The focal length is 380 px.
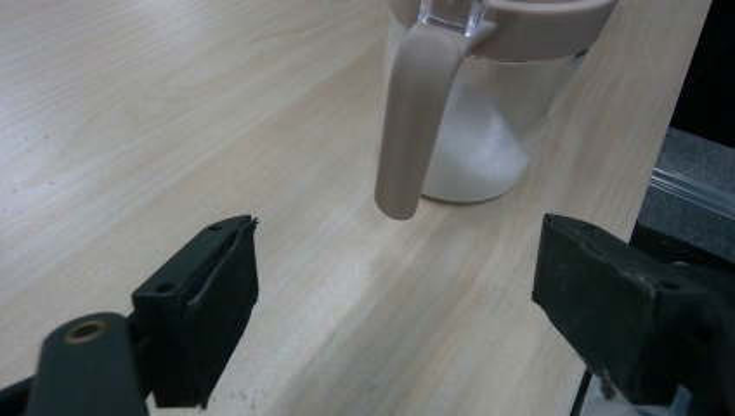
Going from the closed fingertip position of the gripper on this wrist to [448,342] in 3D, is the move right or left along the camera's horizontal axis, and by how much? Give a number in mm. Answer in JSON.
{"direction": "right", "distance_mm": 21}

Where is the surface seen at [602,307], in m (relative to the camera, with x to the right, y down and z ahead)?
(0.046, 0.019, 0.073)

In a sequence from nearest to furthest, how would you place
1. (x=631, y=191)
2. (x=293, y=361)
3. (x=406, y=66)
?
(x=406, y=66), (x=293, y=361), (x=631, y=191)

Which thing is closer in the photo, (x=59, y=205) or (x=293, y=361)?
(x=293, y=361)

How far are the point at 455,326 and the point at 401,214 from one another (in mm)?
49

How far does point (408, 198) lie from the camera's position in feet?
0.453

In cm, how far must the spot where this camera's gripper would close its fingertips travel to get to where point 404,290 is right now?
5.0

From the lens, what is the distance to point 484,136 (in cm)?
15.4

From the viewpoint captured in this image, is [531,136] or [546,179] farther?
[546,179]

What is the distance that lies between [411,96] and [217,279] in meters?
0.072

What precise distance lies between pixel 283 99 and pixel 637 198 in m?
0.201

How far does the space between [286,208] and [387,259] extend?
53mm

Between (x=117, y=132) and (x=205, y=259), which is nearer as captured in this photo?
(x=205, y=259)

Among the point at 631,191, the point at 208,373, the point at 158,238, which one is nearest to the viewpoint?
the point at 208,373

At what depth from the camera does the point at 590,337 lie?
0.254ft

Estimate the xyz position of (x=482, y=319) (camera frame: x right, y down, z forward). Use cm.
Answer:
(4.5, 4.4, 14.9)

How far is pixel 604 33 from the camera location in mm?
299

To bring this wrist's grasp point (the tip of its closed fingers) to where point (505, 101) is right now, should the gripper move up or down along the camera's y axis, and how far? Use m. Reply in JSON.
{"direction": "up", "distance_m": 0.047}

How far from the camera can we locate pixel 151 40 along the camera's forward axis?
26.3 centimetres

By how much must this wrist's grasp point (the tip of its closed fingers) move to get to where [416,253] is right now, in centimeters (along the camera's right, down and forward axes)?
(1.2, 1.3, 5.3)

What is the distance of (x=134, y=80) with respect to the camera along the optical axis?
0.763 ft

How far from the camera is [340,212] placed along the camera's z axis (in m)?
0.179

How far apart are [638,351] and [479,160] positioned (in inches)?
4.30

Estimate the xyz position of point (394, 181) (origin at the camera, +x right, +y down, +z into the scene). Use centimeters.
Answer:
(0.9, -1.0, 13.4)

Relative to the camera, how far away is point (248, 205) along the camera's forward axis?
178 millimetres

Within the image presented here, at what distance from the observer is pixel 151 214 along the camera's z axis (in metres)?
0.172

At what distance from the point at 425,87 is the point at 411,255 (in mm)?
81
